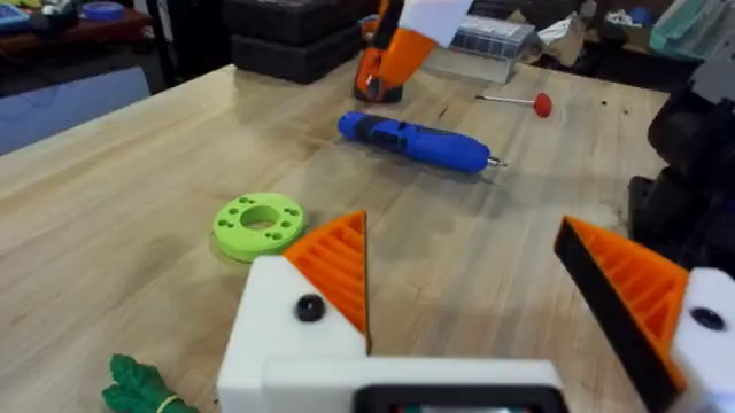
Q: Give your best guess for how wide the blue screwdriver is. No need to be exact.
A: 42 millimeters.
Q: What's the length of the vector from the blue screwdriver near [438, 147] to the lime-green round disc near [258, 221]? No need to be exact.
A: 236 millimeters.
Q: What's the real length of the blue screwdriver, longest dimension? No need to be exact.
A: 234 millimeters.
